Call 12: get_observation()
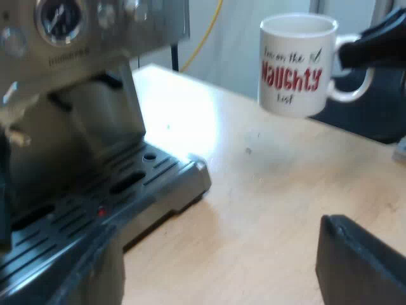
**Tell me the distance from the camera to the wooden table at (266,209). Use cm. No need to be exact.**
53

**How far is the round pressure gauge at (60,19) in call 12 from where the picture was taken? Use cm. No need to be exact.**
31

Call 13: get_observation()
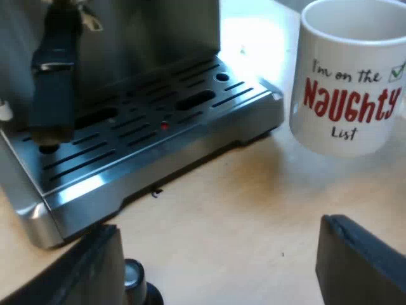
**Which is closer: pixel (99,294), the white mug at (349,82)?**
pixel (99,294)

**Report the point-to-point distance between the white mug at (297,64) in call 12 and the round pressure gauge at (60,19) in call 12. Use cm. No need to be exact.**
22

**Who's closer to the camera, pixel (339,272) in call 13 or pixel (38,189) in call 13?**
pixel (339,272) in call 13

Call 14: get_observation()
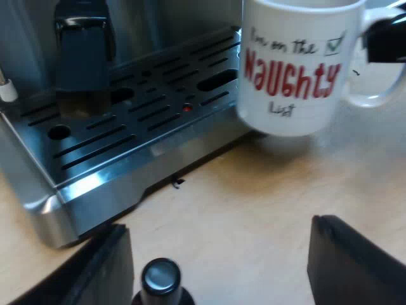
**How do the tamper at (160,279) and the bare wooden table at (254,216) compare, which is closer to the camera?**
tamper

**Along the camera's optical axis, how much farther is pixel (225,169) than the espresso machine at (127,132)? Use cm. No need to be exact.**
6

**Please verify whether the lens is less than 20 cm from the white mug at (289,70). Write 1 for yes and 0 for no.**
0

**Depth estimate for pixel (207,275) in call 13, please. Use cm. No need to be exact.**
35

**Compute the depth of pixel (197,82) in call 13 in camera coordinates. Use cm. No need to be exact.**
47

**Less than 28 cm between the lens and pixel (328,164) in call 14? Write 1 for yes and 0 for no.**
0

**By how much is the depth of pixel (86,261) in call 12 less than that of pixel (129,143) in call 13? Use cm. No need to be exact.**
29

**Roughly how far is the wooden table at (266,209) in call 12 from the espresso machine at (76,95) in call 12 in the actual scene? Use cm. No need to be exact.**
29

